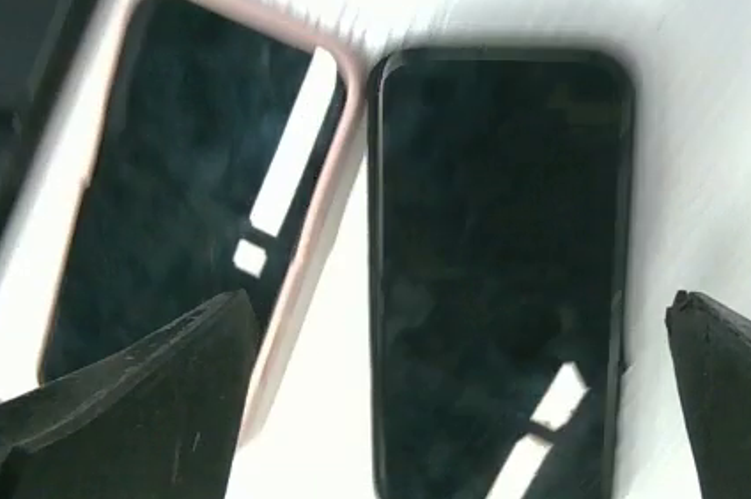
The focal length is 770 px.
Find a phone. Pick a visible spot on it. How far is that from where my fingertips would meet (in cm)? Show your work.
Where the fingertips would meet: pixel (460, 308), depth ≈ 15.0 cm
Phone: pixel (502, 122), depth ≈ 21.6 cm
Ahead = object depth - fingertip depth = 21.6 - 15.0 = 6.6 cm
Right of the fingertips ≈ 1.1 cm
Down from the fingertips ≈ -4.5 cm
Total distance = √(ahead² + right² + down²) = √(6.6² + 1.1² + (-4.5)²) = 8.1 cm
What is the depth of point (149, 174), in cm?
23.2
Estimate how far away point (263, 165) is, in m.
0.226
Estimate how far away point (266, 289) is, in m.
0.235
